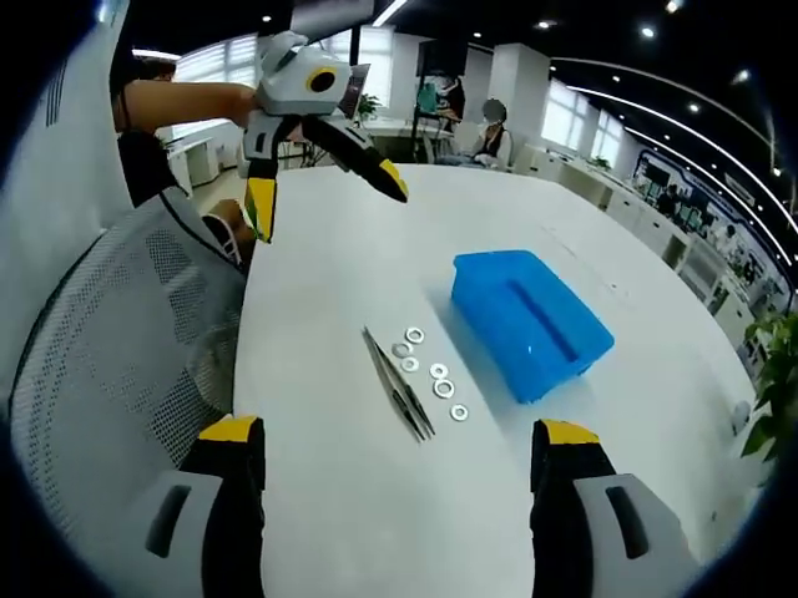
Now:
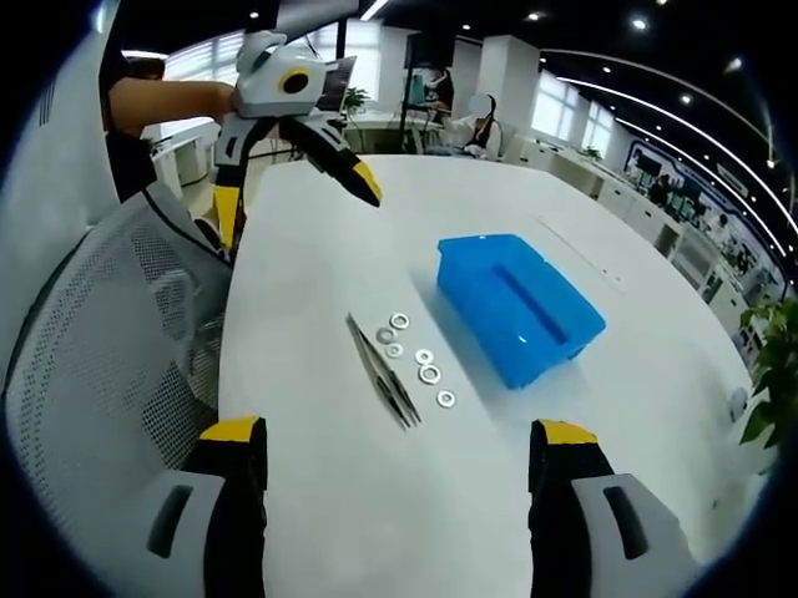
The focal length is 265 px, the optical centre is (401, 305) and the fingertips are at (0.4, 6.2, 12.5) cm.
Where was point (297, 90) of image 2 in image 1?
[323, 89]
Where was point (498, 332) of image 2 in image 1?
[510, 347]
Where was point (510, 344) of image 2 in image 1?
[522, 360]
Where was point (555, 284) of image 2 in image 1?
[566, 301]
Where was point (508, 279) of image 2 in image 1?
[521, 294]
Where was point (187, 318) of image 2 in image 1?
[199, 323]
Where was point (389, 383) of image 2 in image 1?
[404, 397]
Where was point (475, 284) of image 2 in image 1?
[490, 299]
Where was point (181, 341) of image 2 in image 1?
[192, 346]
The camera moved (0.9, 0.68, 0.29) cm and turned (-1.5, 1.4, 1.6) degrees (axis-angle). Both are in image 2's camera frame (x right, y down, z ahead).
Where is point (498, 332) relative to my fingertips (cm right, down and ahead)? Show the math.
Match in image 1: (510, 347)
Lens distortion: small
With the camera's turn undone = (510, 347) rotated by (1.5, -1.4, -1.6) degrees = (503, 337)
Disparity in x = 503 - 498 = 5 px, too small to triangulate
Depth ~ 21.1 cm
Right of the camera ~ 8.1 cm
Down from the camera ~ 2.3 cm
From the fingertips = (right, down, depth) - fingertips = (8.1, 2.3, 21.1) - (0.4, 6.2, 12.5) = (7.7, -3.9, 8.6) cm
Would closing now pinch that exact spot? no
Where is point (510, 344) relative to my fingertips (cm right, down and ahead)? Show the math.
Match in image 1: (522, 360)
Lens distortion: small
With the camera's turn undone = (522, 360) rotated by (1.5, -1.4, -1.6) degrees = (515, 349)
Disparity in x = 515 - 510 = 5 px, too small to triangulate
Depth ~ 19.9 cm
Right of the camera ~ 8.8 cm
Down from the camera ~ 3.2 cm
From the fingertips = (right, down, depth) - fingertips = (8.8, 3.2, 19.9) - (0.4, 6.2, 12.5) = (8.4, -3.0, 7.4) cm
Would closing now pinch that exact spot? no
